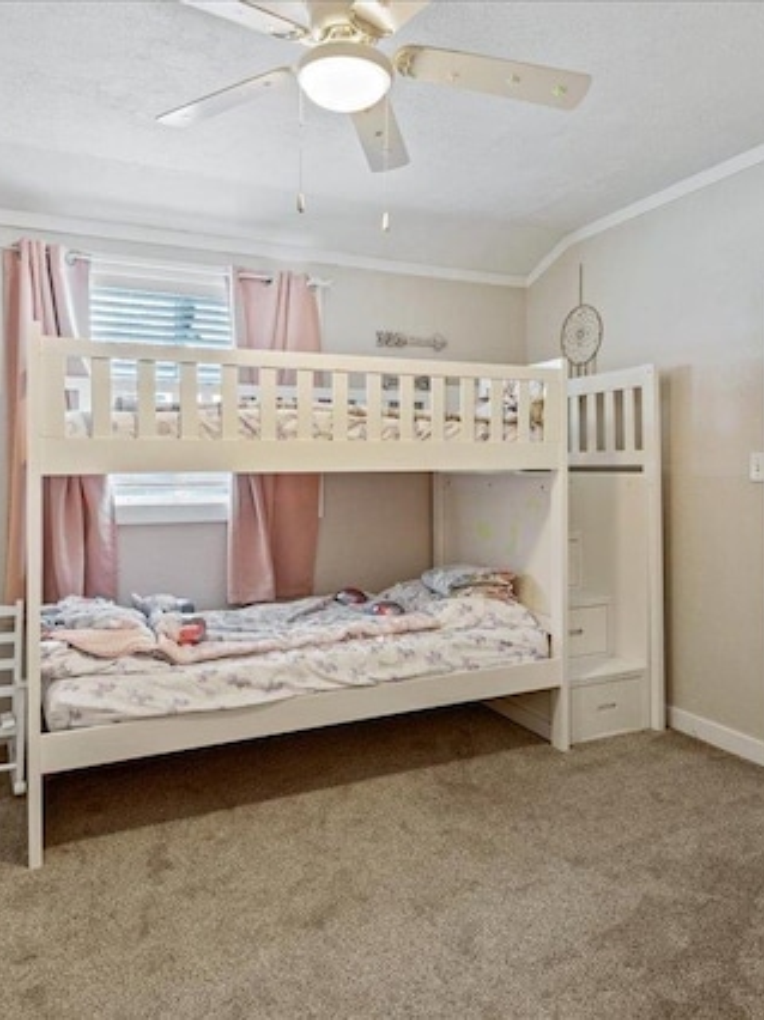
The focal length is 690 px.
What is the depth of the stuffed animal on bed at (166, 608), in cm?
310.5
